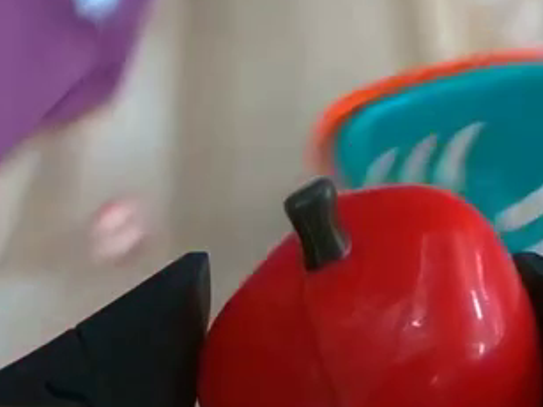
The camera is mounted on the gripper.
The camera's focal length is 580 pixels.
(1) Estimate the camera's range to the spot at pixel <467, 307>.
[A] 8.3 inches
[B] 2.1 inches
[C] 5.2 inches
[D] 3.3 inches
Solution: [D] 3.3 inches
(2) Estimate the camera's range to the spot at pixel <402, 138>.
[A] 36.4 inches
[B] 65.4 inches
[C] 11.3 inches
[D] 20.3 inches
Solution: [C] 11.3 inches
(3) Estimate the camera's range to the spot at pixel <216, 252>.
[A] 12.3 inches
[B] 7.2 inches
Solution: [A] 12.3 inches
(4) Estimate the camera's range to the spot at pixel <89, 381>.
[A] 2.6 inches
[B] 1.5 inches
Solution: [A] 2.6 inches
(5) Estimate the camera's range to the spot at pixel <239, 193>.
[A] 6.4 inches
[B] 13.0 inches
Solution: [B] 13.0 inches
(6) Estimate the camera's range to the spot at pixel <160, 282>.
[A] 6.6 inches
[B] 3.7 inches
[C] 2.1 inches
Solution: [B] 3.7 inches
